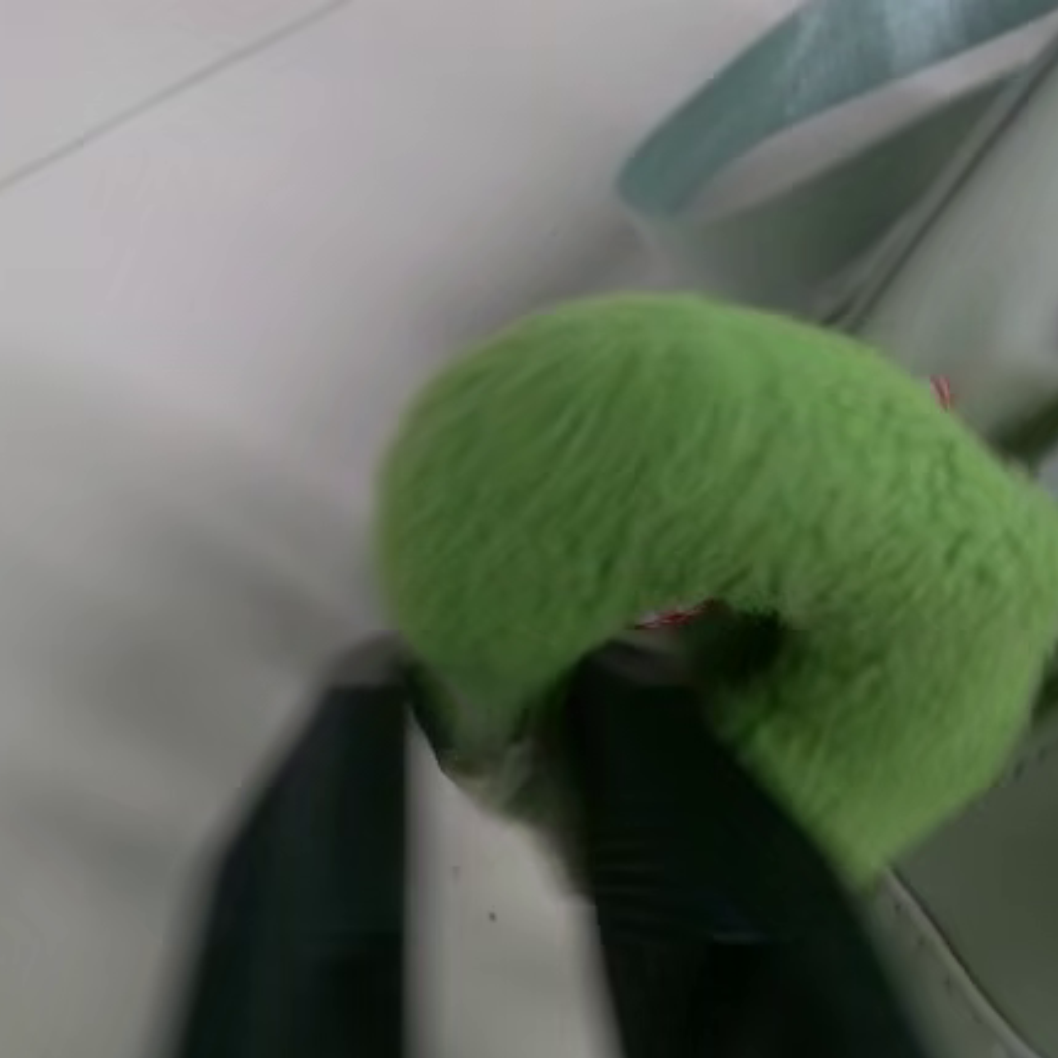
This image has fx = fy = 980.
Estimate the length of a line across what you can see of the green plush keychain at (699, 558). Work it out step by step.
Actual size ≈ 5.1 cm
Endpoints: (389, 453), (1039, 674)
Size in the image = √((1039 - 389)² + (674 - 453)²) = 687 px
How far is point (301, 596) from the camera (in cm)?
20.8
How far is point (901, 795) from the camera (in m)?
0.08
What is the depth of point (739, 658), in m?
0.08
